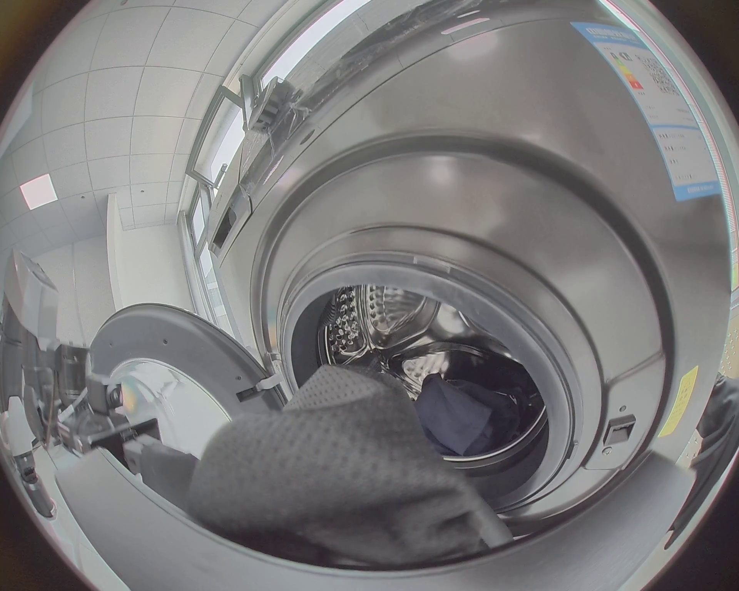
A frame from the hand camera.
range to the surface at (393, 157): 10.5 centimeters.
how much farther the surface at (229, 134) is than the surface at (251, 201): 129.3 centimeters.
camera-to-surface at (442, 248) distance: 10.8 centimeters.
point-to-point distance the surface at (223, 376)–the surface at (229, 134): 254.1 centimeters.
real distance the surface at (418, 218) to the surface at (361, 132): 6.7 centimeters.
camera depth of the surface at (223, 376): 23.7 centimeters.
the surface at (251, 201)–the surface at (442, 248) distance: 20.7 centimeters.
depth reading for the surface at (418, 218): 11.3 centimeters.
